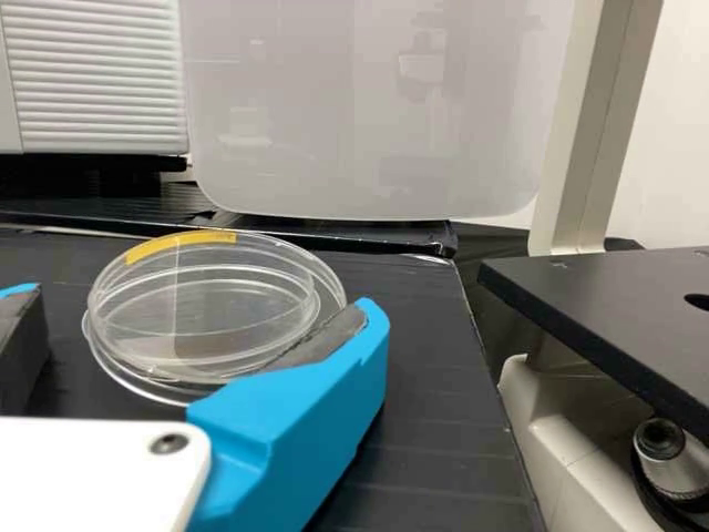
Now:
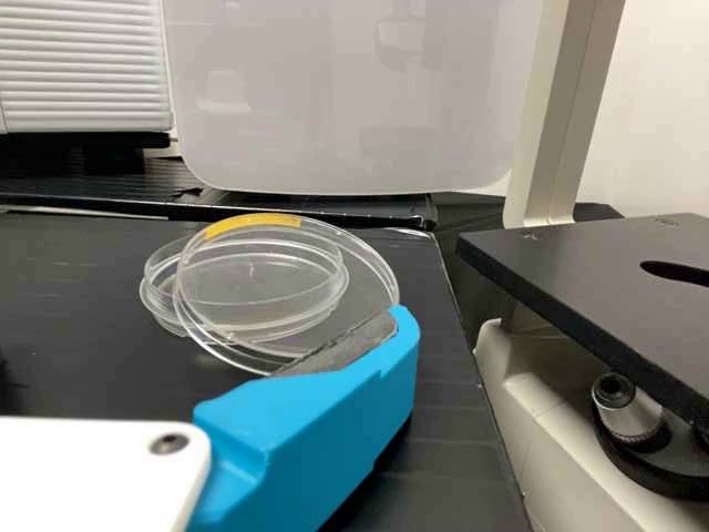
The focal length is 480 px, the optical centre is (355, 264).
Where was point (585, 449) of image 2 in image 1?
[624, 505]
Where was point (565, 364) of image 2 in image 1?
[598, 406]
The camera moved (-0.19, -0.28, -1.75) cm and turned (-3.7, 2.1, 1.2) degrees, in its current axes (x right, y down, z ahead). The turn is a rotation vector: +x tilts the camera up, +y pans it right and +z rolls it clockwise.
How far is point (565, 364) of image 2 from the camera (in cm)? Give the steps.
Same point in image 1: (598, 406)
Lens distortion: small
Corrected for the turn = (598, 406) rotated by (3.7, -2.1, -1.2) degrees = (575, 366)
Shift in x = 575 - 565 = 10 px
Pixels from centre = 575 - 355 = 220 px
Depth = (focal length * move right - pixels from centre * move ahead) / shift = (480 * (-0.19) - 220 * (-1.75)) / 10 = (-91.2 - (-385)) / 10 = 293.8 / 10 = 29.4 cm
